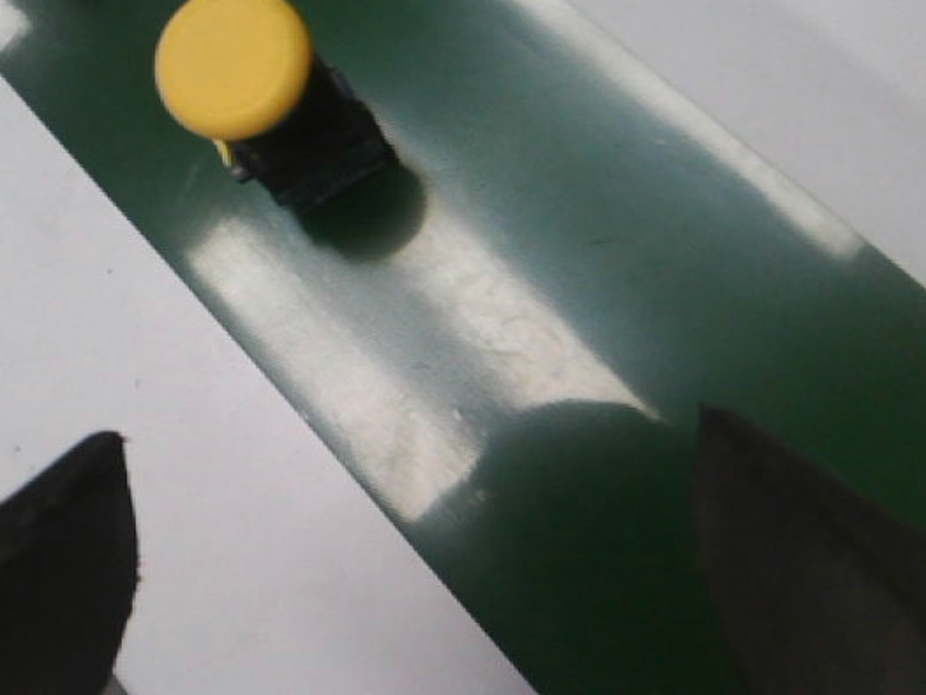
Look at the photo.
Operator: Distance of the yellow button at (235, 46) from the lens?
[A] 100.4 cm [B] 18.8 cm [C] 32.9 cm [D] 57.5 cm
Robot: B
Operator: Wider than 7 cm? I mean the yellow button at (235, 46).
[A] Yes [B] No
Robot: B
